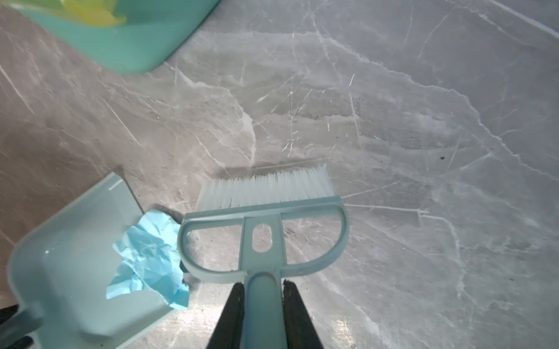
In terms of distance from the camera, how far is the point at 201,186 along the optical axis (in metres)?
0.20

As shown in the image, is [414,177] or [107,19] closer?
[107,19]

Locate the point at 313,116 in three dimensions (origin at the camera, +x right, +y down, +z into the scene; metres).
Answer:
(0.031, -0.051, 0.201)

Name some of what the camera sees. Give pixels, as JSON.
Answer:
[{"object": "small pale blue brush", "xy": [263, 212]}]

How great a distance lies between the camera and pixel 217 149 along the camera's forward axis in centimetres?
19.9

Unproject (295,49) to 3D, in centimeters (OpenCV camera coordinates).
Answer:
(1.5, -11.5, 20.8)

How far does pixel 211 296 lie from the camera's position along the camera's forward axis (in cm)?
18.6

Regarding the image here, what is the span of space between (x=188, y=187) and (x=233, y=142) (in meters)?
0.06

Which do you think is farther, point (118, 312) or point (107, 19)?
point (118, 312)

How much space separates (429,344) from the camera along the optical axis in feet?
0.60

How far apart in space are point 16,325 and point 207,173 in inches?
7.54

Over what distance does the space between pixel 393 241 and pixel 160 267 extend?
0.664 ft

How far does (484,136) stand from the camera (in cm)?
19.8

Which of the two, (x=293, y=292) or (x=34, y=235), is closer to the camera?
(x=293, y=292)

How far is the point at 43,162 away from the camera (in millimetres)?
199

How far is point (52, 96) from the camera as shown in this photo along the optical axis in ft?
0.67

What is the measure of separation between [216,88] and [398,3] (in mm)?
191

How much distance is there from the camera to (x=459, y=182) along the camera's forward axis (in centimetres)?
19.4
